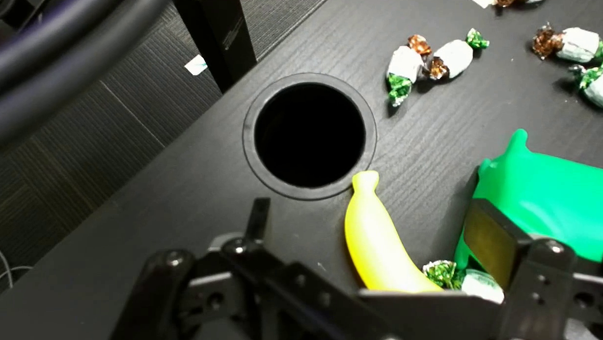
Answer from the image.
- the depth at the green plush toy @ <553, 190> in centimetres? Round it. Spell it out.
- eighteen centimetres
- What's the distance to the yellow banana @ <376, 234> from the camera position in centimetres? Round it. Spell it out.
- twenty-one centimetres
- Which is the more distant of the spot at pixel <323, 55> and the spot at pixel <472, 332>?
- the spot at pixel <323, 55>
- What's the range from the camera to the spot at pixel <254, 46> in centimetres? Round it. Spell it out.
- one hundred ten centimetres
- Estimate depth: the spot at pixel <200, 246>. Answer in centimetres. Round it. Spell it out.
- twenty-two centimetres
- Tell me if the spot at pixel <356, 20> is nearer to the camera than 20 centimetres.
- no
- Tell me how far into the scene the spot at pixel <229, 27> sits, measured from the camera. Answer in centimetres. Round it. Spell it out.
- fifty-seven centimetres
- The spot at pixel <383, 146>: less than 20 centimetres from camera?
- no
